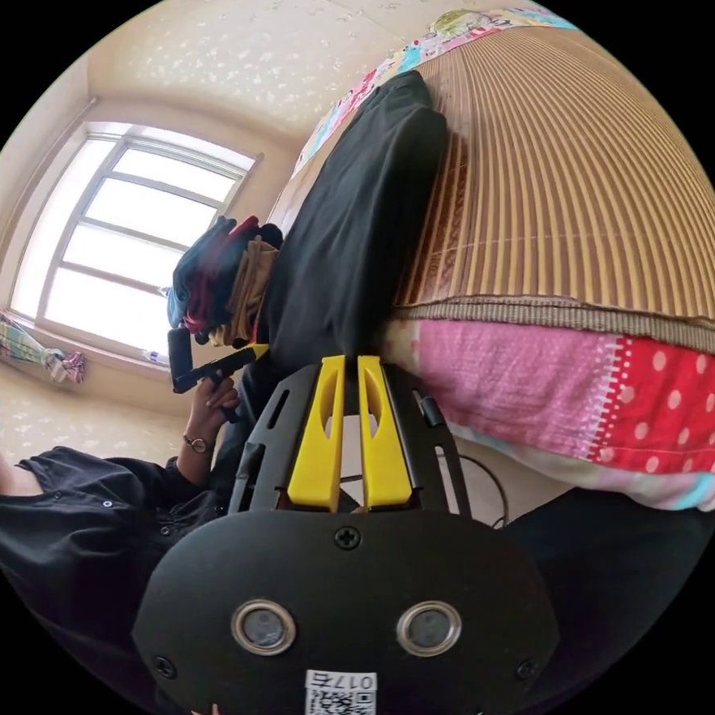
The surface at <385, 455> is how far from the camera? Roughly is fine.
7 cm
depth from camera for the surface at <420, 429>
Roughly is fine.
8 cm
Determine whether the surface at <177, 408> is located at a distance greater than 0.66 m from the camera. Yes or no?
yes
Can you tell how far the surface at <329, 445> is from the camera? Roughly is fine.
7 cm
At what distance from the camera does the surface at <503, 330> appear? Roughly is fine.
10 cm
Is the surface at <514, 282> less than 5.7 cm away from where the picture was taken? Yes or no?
no
